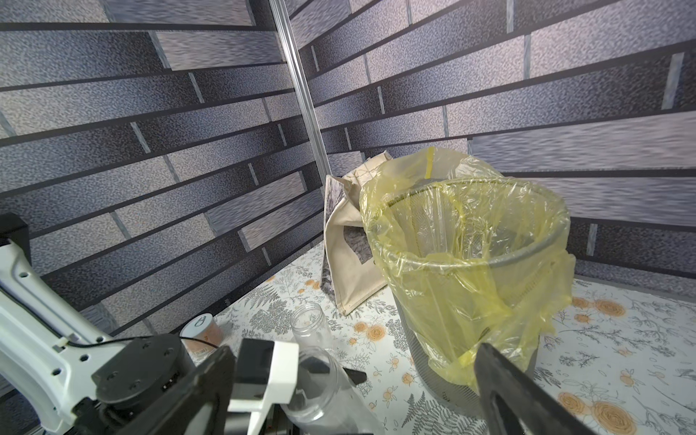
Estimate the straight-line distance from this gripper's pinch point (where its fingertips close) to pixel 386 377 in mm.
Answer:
413

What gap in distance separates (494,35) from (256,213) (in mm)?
785

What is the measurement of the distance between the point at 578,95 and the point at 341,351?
0.65m

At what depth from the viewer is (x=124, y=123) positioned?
1.921 ft

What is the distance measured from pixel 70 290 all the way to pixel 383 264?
740 millimetres

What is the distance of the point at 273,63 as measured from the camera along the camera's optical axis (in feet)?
2.73

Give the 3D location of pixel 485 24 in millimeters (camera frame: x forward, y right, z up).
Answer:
(493, 272, 370)

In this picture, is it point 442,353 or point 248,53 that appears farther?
point 248,53

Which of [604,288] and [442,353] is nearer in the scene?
[442,353]

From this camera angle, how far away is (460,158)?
417 millimetres

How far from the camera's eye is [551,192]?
0.30 metres

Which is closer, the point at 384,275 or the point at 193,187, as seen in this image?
the point at 384,275

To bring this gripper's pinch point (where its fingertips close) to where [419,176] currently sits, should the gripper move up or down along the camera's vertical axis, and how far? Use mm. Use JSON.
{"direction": "up", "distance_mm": 120}

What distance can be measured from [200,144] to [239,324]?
49.2cm

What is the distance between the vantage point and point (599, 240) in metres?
0.51

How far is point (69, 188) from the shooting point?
53.6 cm

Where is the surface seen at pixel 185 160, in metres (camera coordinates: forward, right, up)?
(0.682, -0.466, 0.154)

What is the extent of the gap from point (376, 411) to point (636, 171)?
23.78 inches

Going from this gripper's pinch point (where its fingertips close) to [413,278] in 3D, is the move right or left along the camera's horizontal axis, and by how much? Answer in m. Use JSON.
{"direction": "right", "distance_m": 0.066}

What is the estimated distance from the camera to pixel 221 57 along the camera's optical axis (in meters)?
0.72

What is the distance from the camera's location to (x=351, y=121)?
82.8 cm

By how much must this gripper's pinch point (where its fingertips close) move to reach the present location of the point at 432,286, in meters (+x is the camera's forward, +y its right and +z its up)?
(0.159, 0.084, -0.015)

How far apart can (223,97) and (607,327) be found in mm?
1025

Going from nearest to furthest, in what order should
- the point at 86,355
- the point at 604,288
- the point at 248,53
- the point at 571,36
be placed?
the point at 86,355
the point at 571,36
the point at 604,288
the point at 248,53

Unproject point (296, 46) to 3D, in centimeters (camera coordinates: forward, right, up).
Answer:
(85.1, -19.1, 56.4)

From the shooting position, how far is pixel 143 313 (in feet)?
2.15

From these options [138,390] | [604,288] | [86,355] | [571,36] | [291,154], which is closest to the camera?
[138,390]
